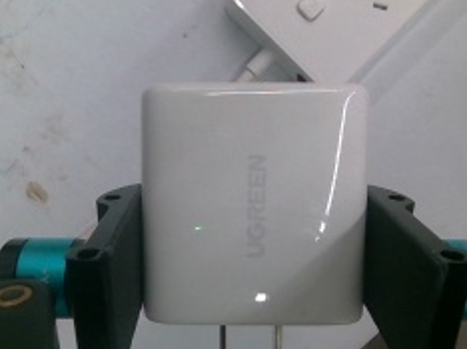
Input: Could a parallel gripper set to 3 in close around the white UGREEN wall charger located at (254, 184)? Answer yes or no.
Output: yes
